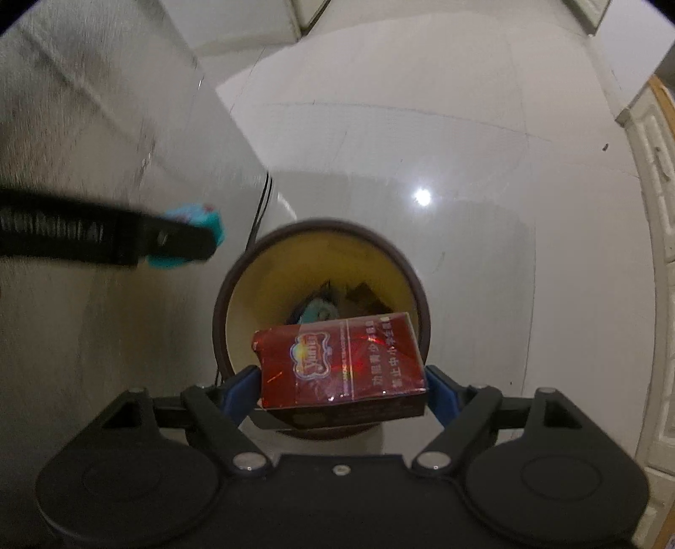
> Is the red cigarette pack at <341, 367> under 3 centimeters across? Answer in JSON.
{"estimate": false}
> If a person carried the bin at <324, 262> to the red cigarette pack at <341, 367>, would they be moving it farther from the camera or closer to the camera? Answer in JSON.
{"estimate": "closer"}
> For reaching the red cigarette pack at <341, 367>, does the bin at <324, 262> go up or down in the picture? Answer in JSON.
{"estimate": "down"}
